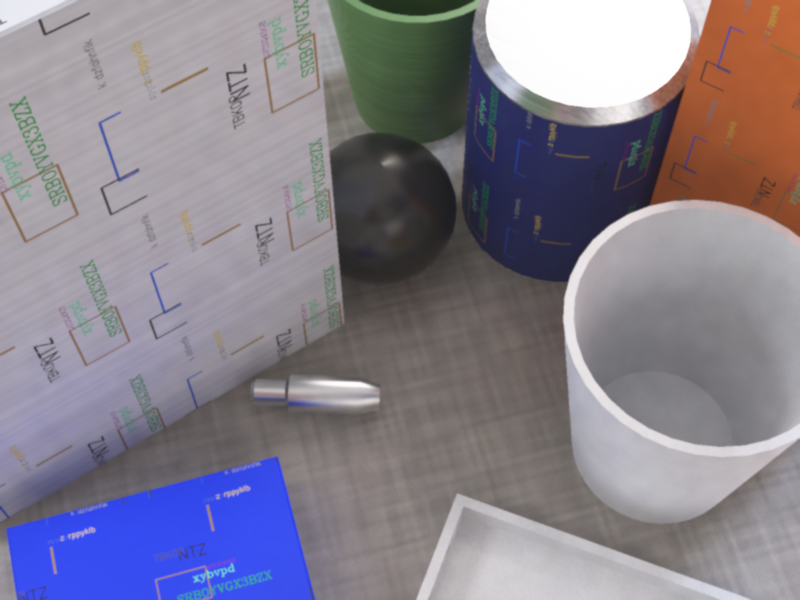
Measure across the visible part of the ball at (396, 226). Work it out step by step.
Real span ≈ 5.4 cm
Edges: (388, 133), (402, 281)
Span in the image = sqrt((402 - 388)^2 + (281 - 133)^2) = 149 px
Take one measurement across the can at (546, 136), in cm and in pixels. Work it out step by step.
Real span ≈ 7.0 cm
Edges: (466, 131), (667, 144)
Span in the image = sqrt((667 - 466)^2 + (144 - 131)^2) = 201 px
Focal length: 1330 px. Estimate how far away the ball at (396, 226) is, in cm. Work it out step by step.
Depth = focal length * real span / span in the image = 1330 * 5.4 / 149 = 48.2 cm
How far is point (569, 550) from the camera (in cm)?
45.5
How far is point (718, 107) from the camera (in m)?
0.414
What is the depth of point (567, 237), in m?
0.478
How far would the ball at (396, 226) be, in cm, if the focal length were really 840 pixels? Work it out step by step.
Depth = focal length * real span / span in the image = 840 * 5.4 / 149 = 30.4 cm
